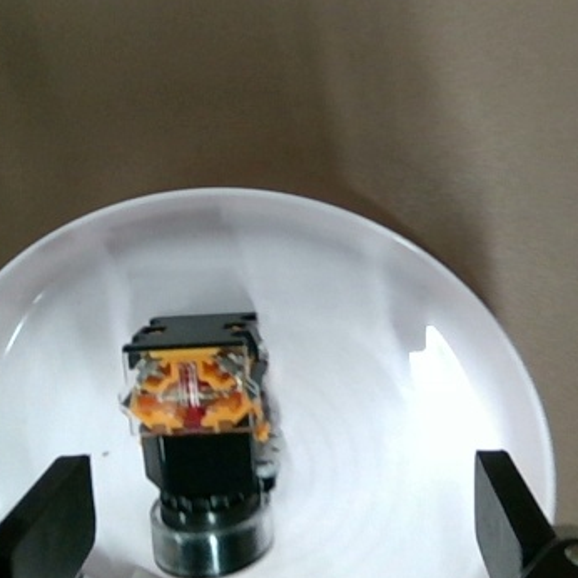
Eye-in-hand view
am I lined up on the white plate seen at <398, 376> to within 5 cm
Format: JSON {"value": true}
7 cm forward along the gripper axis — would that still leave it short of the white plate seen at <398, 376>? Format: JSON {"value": false}
